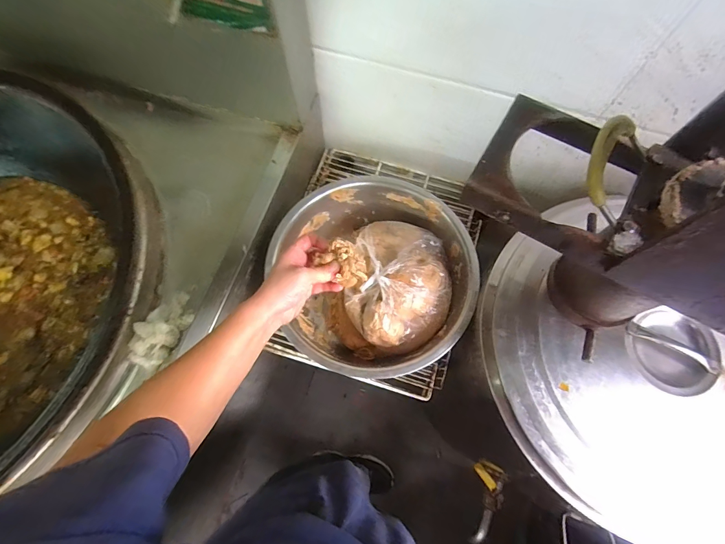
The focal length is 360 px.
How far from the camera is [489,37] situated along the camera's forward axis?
57.1 centimetres

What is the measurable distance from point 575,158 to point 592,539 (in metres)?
0.637

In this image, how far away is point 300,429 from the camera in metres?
1.249

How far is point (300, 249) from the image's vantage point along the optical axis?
1.624 feet

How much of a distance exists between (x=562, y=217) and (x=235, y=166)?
66.5cm

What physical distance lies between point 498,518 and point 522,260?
90.5cm

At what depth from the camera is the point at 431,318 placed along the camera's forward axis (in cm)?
65.8

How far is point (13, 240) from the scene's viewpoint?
2.550ft

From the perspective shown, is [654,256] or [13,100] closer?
[654,256]

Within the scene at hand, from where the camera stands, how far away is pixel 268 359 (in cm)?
93.8

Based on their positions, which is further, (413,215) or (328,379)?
(328,379)

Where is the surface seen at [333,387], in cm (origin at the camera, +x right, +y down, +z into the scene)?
(-10.5, 41.4, 130.6)

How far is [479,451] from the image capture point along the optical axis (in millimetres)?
1154

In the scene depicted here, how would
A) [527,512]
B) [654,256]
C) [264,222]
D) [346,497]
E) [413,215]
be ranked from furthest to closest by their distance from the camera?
1. [527,512]
2. [413,215]
3. [264,222]
4. [346,497]
5. [654,256]

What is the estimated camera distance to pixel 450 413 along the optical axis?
1.225 m

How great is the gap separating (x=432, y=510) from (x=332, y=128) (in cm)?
117.1

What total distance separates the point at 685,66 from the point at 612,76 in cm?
8.2

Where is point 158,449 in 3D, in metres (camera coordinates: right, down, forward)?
(-0.132, 0.115, 0.235)

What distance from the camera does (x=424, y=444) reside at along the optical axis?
48.56 inches

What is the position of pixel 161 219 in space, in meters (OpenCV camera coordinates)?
(-0.382, -0.099, 0.693)

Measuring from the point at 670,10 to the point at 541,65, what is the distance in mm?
152

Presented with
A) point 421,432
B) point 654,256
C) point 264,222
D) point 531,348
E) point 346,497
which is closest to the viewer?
point 654,256

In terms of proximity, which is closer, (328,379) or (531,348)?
(531,348)
